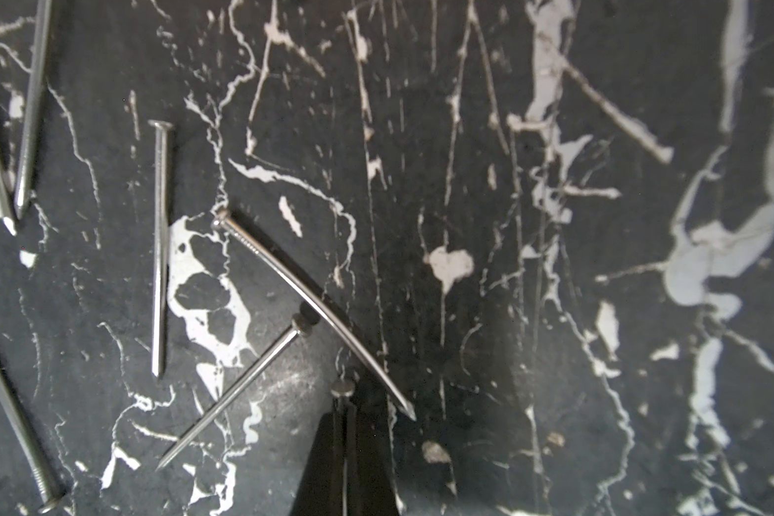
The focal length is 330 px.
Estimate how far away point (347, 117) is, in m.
0.076
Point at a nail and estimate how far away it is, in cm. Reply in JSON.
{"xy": [226, 222], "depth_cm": 8.4}
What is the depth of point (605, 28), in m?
0.066
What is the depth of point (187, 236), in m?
0.087
